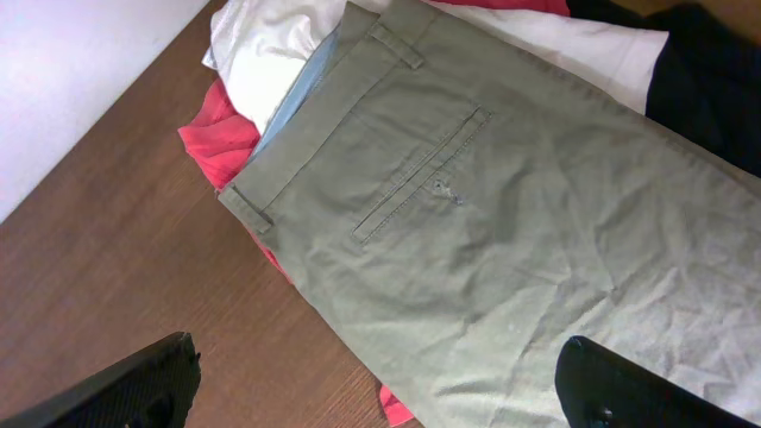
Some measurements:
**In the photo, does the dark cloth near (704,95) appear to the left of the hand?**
Nope.

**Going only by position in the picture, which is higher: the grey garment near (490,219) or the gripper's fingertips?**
The grey garment near (490,219).

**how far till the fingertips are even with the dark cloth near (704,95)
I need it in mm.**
Approximately 210mm.

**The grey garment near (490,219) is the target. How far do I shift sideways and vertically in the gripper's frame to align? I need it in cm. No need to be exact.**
Right 8cm, down 4cm.

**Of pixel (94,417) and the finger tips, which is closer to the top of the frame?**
The finger tips.

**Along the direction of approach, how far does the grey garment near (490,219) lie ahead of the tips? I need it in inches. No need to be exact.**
Approximately 7in.

